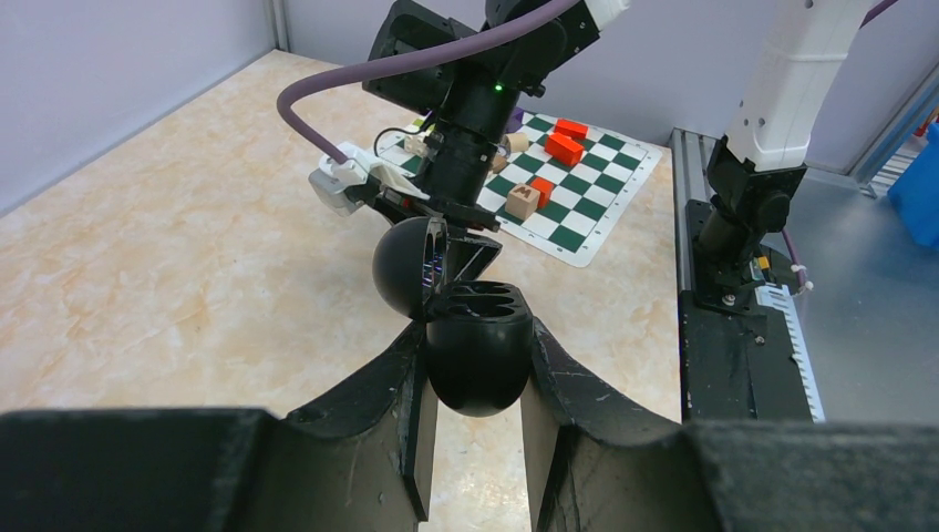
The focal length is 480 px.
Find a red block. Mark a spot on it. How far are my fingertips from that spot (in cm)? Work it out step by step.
Where the fingertips would meet: at (477, 328), depth ≈ 14.9 cm
Red block: at (561, 149), depth ≈ 69.4 cm
Ahead = object depth - fingertip depth = 69.4 - 14.9 = 54.5 cm
Right of the fingertips ≈ 12.3 cm
Down from the fingertips ≈ -18.9 cm
Total distance = sqrt(ahead^2 + right^2 + down^2) = sqrt(54.5^2 + 12.3^2 + (-18.9)^2) = 59.0 cm
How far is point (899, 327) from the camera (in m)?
0.538
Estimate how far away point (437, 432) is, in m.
0.391
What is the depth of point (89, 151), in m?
0.590
